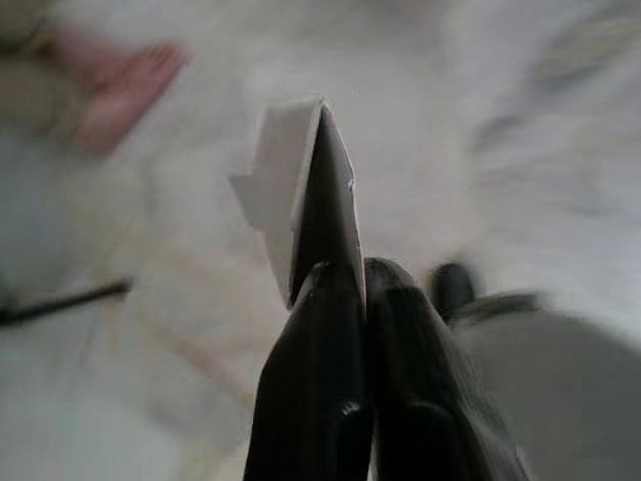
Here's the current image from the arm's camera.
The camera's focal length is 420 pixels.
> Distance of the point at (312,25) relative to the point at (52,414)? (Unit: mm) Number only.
924
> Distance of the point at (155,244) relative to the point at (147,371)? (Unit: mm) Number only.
243
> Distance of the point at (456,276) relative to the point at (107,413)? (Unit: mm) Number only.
710
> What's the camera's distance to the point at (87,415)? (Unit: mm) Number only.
829
